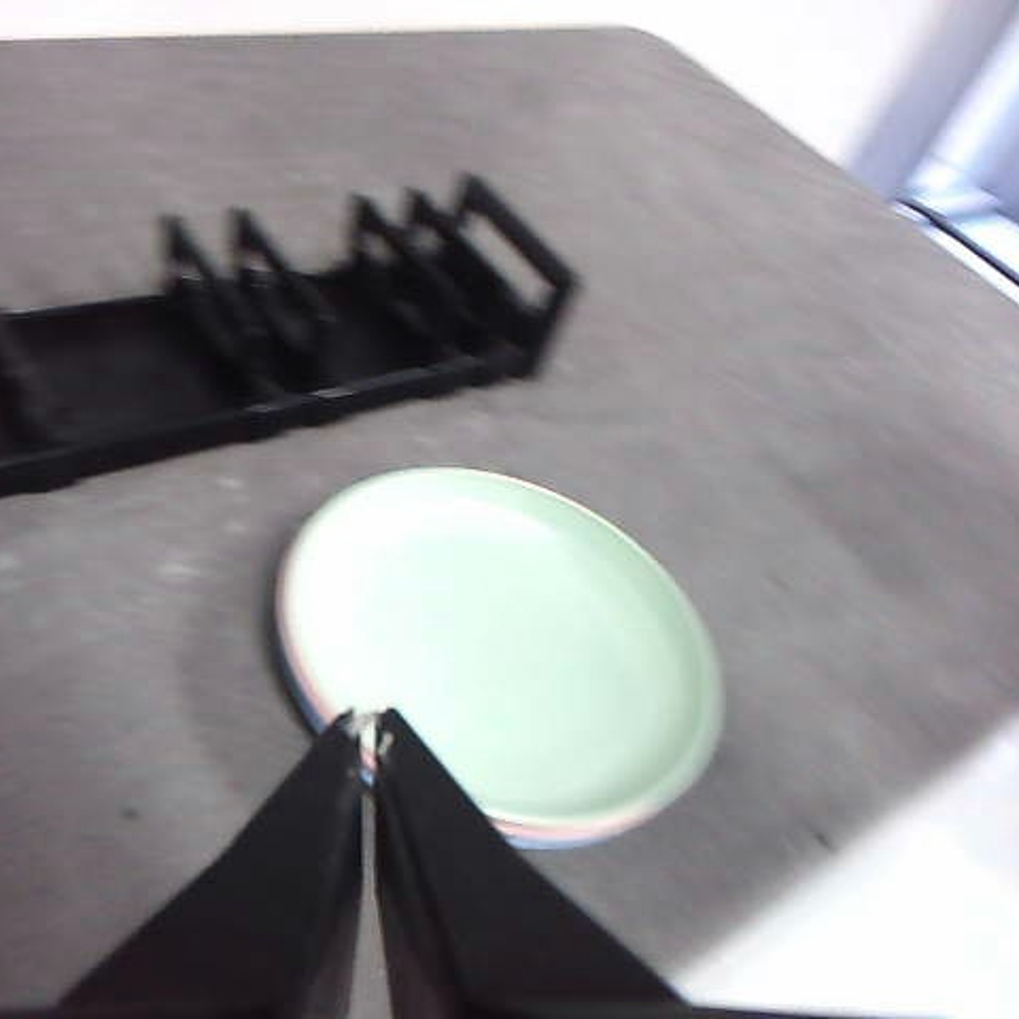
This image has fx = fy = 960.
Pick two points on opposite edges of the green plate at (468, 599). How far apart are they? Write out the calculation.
Physical size ≈ 21.3 cm
Edge pixels: (300, 532), (705, 761)
Size in the image = √((705 − 300)² + (761 − 532)²) = 465 px
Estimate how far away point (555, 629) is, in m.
0.493
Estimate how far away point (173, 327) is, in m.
0.579
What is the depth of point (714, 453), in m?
0.638
